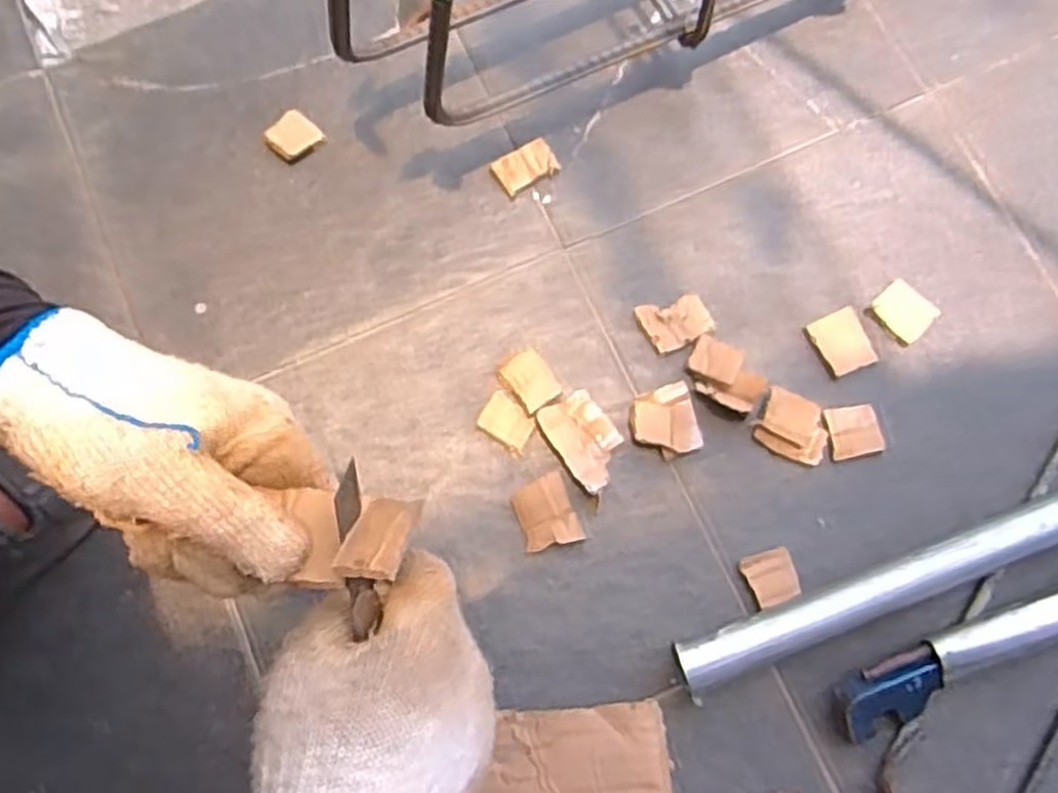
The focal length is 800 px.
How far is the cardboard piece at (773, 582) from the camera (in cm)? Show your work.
Edge pixels: (760, 552), (780, 604)
Actual size: about 3.6 cm
Apparent size = sqrt((780 - 760)^2 + (604 - 552)^2) = 56 px
Distance = focal length * actual size / apparent size = 800 * 3.6 / 56 = 51.4 cm
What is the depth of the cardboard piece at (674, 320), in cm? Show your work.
Edge pixels: (645, 334), (704, 304)
Actual size: about 4.6 cm
Apparent size = sqrt((704 - 645)^2 + (334 - 304)^2) = 66 px
Distance = focal length * actual size / apparent size = 800 * 4.6 / 66 = 55.8 cm
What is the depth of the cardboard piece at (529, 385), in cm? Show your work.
Edge pixels: (511, 355), (547, 404)
Actual size: about 4.1 cm
Apparent size = sqrt((547 - 511)^2 + (404 - 355)^2) = 61 px
Distance = focal length * actual size / apparent size = 800 * 4.1 / 61 = 53.8 cm
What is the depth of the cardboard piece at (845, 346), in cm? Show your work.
Edge pixels: (827, 314), (854, 371)
Actual size: about 4.3 cm
Apparent size = sqrt((854 - 827)^2 + (371 - 314)^2) = 63 px
Distance = focal length * actual size / apparent size = 800 * 4.3 / 63 = 54.6 cm
